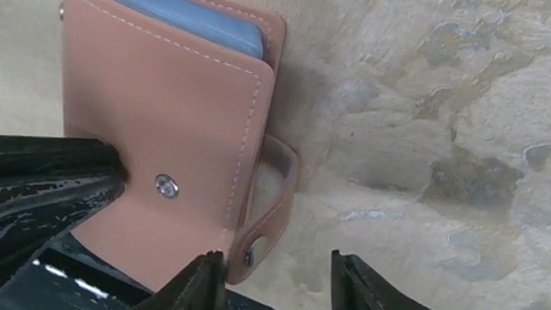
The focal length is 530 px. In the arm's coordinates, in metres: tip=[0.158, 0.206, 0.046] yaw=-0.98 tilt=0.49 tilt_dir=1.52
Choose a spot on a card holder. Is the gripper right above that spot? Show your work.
Card holder: at (167, 88)
Spot straight below the gripper: (323, 178)
Error right in the image: about -0.038 m
Error up in the image: about 0.037 m
Image right, in the arm's axes = (cos(yaw), sin(yaw)) = (cos(-0.98), sin(-0.98)) = (0.557, -0.830)
Image up, in the arm's axes = (-sin(yaw), cos(yaw)) = (0.830, 0.557)
Move = error right * image right + error up * image up = -0.038 * (0.557, -0.830) + 0.037 * (0.830, 0.557) = (0.010, 0.052) m
Target = tip + move = (0.158, 0.206) + (0.010, 0.052) = (0.168, 0.258) m
Distance to move = sqrt(0.010^2 + 0.052^2) = 0.053 m
Lined up (within 0.02 m)? 0.053 >= 0.02, so no
